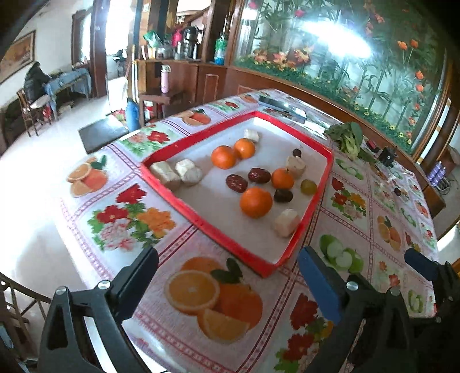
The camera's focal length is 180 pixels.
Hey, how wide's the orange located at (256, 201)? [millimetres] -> 36
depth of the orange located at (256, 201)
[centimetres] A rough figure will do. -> 19
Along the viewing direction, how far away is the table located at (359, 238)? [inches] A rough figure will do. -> 8
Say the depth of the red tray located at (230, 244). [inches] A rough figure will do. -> 6
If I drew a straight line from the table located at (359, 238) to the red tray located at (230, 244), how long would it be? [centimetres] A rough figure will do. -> 21
